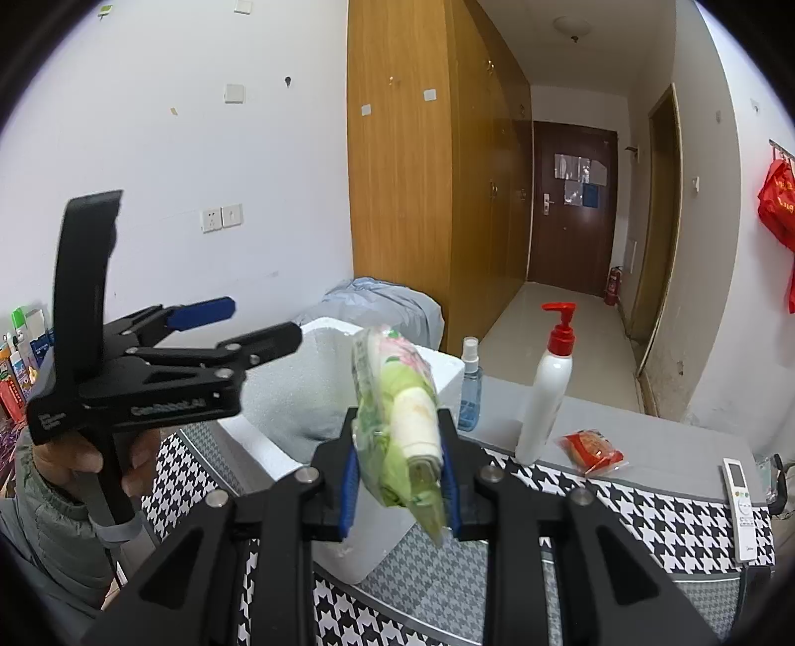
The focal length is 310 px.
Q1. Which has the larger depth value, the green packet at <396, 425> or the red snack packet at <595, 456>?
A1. the red snack packet

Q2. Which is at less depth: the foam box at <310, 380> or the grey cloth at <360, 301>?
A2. the foam box

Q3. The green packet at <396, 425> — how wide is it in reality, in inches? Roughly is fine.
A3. roughly 1 inch

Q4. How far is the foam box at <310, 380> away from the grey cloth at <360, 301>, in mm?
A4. roughly 1175 millimetres

